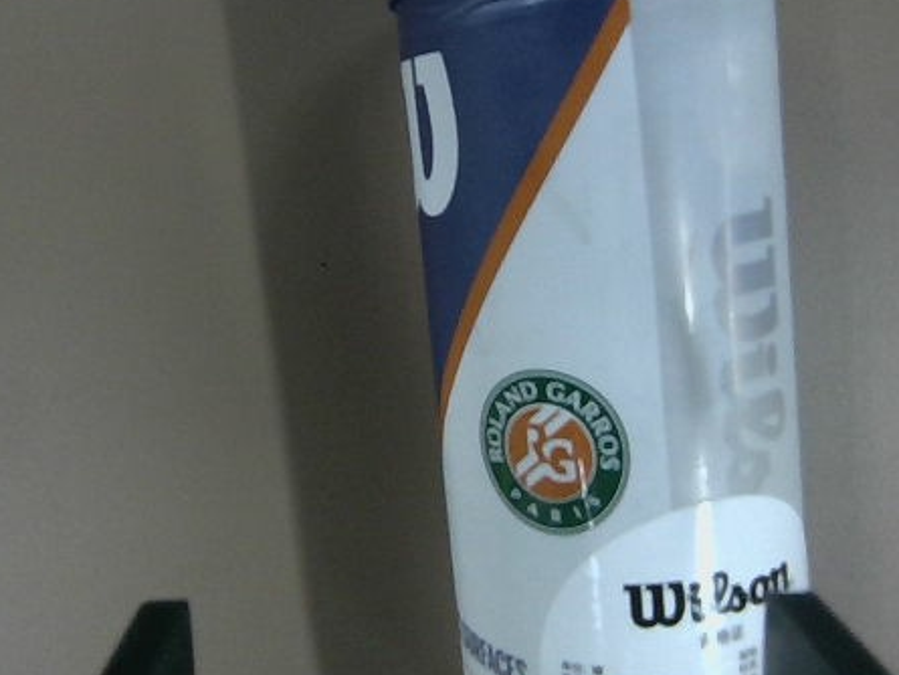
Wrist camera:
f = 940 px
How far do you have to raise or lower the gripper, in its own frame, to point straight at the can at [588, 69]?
up by 3.7 inches
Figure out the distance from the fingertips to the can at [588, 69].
roughly 3.8 inches
